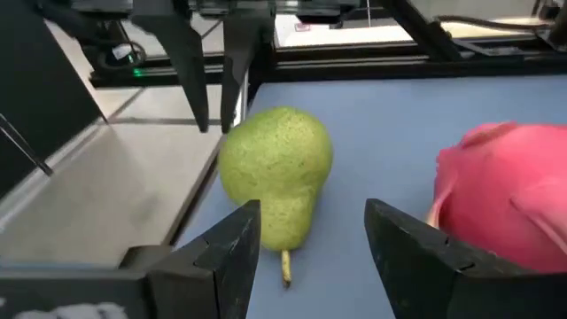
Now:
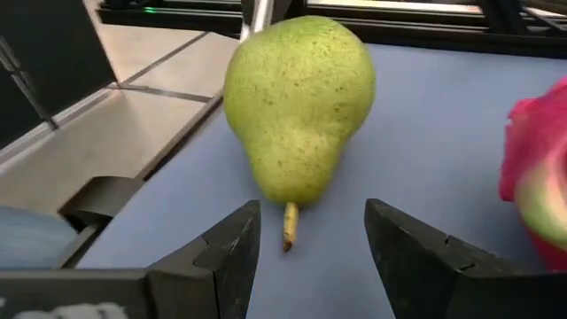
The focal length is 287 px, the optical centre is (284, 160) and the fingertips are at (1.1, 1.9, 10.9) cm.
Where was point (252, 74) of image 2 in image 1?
[237, 165]
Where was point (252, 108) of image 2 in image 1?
[243, 189]
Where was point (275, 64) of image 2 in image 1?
[252, 156]
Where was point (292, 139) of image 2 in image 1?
[275, 207]
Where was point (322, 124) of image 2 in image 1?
[295, 190]
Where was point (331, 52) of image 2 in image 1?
[290, 140]
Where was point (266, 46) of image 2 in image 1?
[242, 144]
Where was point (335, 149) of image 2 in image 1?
[308, 205]
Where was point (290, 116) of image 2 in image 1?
[270, 191]
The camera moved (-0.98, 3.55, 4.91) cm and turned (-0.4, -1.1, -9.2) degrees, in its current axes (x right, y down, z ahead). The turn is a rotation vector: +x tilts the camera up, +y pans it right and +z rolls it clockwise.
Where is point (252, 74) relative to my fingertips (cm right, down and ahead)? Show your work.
Match in image 1: (237, 165)
Lens distortion: small
Corrected for the turn = (237, 165) rotated by (0.4, 1.1, 9.2) degrees = (243, 156)
Disparity in y = 156 - 74 = 82 px
Pixels from centre = 156 - 160 = -4 px
Depth = (focal length * move down - pixels from centre * move ahead) / disparity = (287 * 3.55 - (-4) * 4.91) / 82 = (1018.85 - (-19.64)) / 82 = 1038.49 / 82 = 12.7 cm
Right of the camera = (x - centre x) * depth / focal length = (252 - 284) * 12.7 / 287 = -1.4 cm
Down from the camera = (y - centre y) * depth / focal length = (74 - 160) * 12.7 / 287 = -3.8 cm
Offset = (right, down, depth) - fingertips = (-1.4, -3.8, 12.7) - (1.1, 1.9, 10.9) = (-2.5, -5.7, 1.8) cm
Would the fingertips close on that exact spot? no
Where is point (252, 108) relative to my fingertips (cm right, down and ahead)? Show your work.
Match in image 1: (243, 189)
Lens distortion: small
Corrected for the turn = (243, 189) rotated by (0.4, 1.1, 9.2) degrees = (245, 180)
Disparity in y = 180 - 108 = 72 px
Pixels from centre = 180 - 160 = 20 px
Depth = (focal length * move down - pixels from centre * move ahead) / disparity = (287 * 3.55 - 20 * 4.91) / 72 = (1018.85 - 98.2) / 72 = 920.65 / 72 = 12.8 cm
Right of the camera = (x - centre x) * depth / focal length = (252 - 284) * 12.8 / 287 = -1.4 cm
Down from the camera = (y - centre y) * depth / focal length = (108 - 160) * 12.8 / 287 = -2.3 cm
Offset = (right, down, depth) - fingertips = (-1.4, -2.3, 12.8) - (1.1, 1.9, 10.9) = (-2.5, -4.2, 1.9) cm
Would the fingertips close on that exact spot? no
